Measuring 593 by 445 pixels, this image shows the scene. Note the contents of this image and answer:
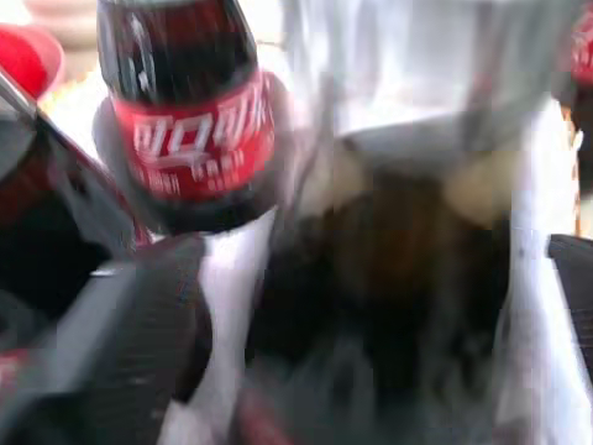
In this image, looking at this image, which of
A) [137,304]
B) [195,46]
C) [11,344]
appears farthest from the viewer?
[195,46]

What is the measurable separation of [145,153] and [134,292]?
10.7 centimetres

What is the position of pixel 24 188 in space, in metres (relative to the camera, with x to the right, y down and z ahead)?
(-0.051, -0.006, 0.096)

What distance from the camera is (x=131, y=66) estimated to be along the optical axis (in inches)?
6.05

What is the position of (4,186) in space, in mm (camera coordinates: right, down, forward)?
(-53, -7, 93)

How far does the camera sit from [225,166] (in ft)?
0.561

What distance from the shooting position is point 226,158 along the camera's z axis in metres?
0.169

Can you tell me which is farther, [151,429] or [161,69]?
[161,69]

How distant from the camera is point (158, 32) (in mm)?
145

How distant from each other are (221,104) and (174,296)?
0.294 feet

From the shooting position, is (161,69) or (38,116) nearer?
(38,116)

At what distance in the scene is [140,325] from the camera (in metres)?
0.071

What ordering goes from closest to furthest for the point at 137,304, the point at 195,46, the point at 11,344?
the point at 137,304, the point at 11,344, the point at 195,46

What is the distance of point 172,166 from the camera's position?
0.169 meters

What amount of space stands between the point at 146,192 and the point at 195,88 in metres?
0.046

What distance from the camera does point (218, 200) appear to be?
0.585ft

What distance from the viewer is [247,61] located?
0.161 meters

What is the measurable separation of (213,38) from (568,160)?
111mm

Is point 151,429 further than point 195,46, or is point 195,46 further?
point 195,46

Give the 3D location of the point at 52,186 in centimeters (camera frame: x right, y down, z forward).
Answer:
(-4.9, -0.7, 10.1)

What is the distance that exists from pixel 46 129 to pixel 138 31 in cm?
5.6

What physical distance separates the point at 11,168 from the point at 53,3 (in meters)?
0.374

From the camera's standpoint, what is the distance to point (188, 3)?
0.143 metres
